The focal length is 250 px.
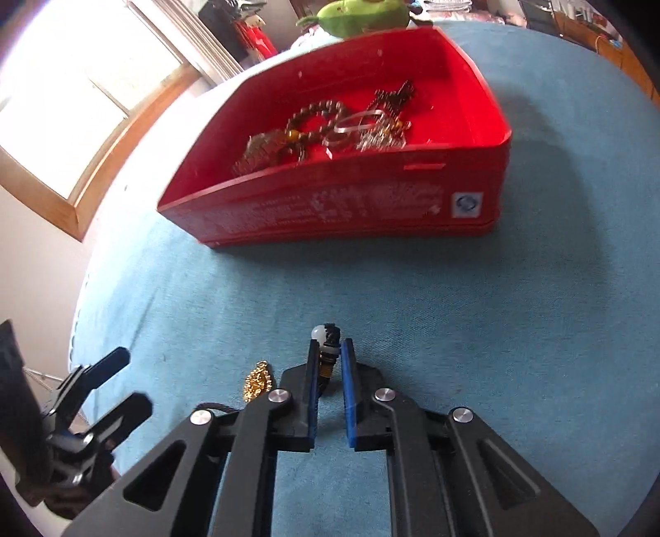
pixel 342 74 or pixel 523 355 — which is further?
pixel 342 74

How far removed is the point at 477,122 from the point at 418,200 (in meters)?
0.10

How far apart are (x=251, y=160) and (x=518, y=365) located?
261mm

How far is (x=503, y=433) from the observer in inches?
3.53

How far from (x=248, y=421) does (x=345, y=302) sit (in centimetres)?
9.6

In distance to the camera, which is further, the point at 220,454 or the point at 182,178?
the point at 182,178

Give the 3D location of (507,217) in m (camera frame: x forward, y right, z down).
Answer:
(0.127, 0.111, -0.040)

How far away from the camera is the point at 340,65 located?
214mm

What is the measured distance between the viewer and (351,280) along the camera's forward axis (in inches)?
6.06

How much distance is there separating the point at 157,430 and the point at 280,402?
210 mm

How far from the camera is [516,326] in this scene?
0.349 feet

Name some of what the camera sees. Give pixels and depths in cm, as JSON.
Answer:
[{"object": "gold charm", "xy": [258, 380], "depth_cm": 15.2}, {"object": "red tin", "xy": [330, 211], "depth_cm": 13.9}]

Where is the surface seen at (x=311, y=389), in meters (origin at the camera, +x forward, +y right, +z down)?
(0.087, -0.007, 0.039)

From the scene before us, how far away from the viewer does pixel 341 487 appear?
0.360 ft

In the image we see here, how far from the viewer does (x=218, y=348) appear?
176 mm

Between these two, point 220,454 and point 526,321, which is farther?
point 526,321

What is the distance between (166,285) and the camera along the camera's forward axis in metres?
0.23

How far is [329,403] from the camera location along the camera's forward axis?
13.2cm
